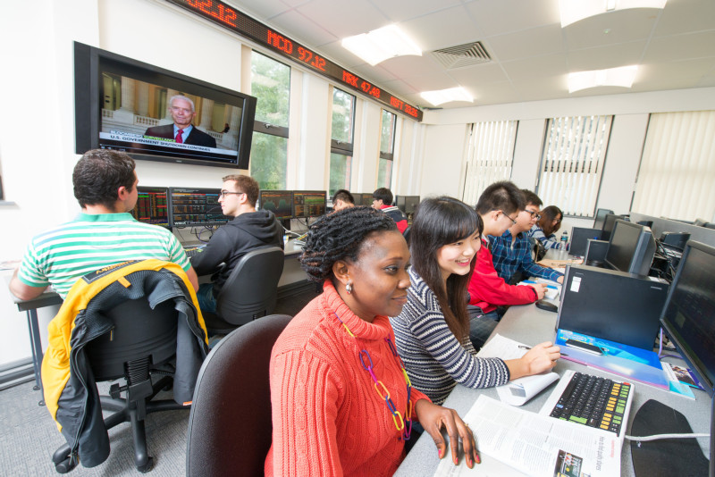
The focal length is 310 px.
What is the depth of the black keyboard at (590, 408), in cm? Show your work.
Endpoints: (557, 395), (627, 416)
Real size ≈ 20.2 cm
Size in pixels = √((627 − 557)² + (416 − 395)²) = 73 px
Distance = focal length × real size ÷ size in pixels = 310 × 20.2 ÷ 73 = 85.8 cm
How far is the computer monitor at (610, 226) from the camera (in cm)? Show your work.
Endpoints: (620, 215), (601, 239)
Real size ≈ 30.1 cm
Size in pixels = √((620 − 601)² + (239 − 215)²) = 31 px
Distance = focal length × real size ÷ size in pixels = 310 × 30.1 ÷ 31 = 301.0 cm
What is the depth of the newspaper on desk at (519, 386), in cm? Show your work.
Endpoints: (486, 343), (537, 394)
Real size ≈ 21.4 cm
Size in pixels = √((537 − 486)² + (394 − 343)²) = 72 px
Distance = focal length × real size ÷ size in pixels = 310 × 21.4 ÷ 72 = 92.1 cm
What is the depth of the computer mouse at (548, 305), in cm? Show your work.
Endpoints: (536, 302), (557, 309)
Real size ≈ 12.2 cm
Size in pixels = √((557 − 536)² + (309 − 302)²) = 22 px
Distance = focal length × real size ÷ size in pixels = 310 × 12.2 ÷ 22 = 171.9 cm
